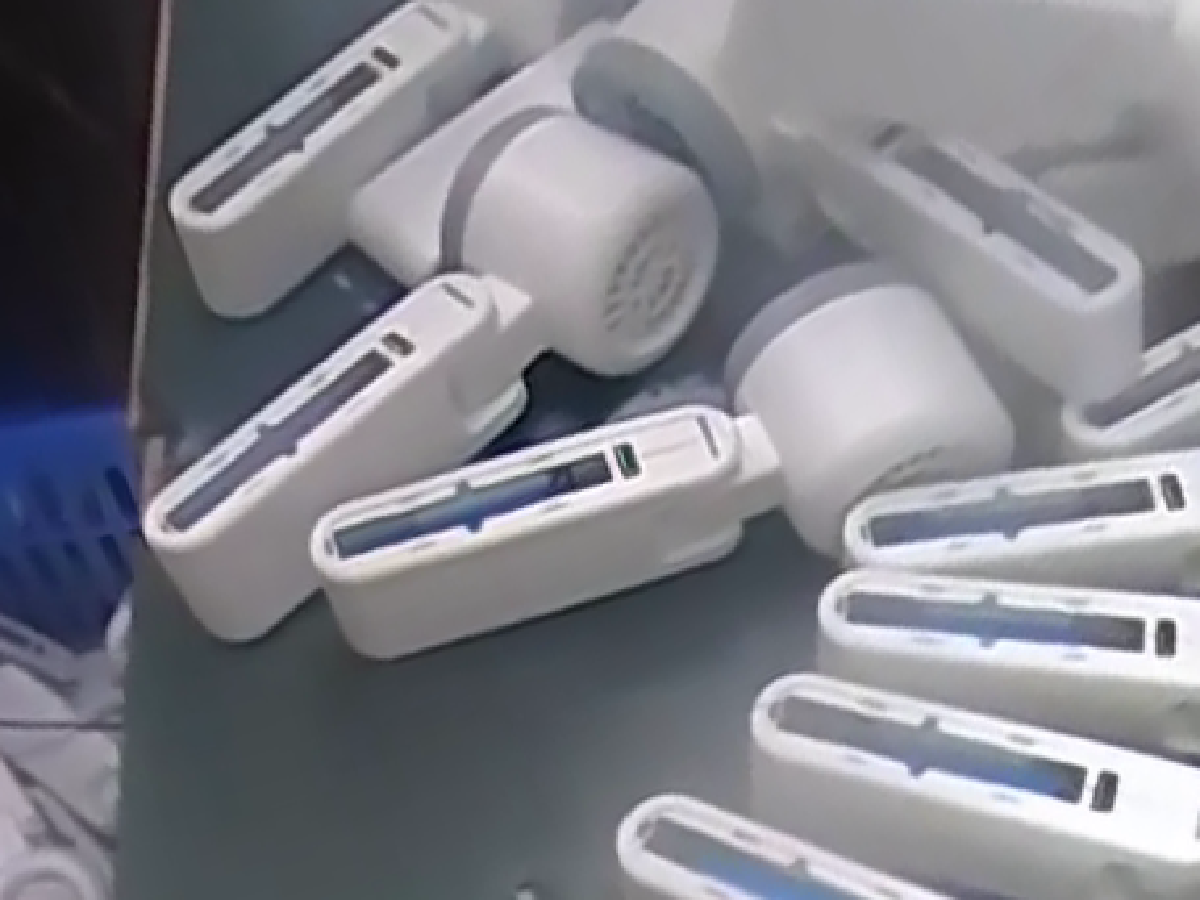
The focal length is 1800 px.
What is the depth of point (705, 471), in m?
0.399
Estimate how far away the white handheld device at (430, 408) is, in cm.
45.0
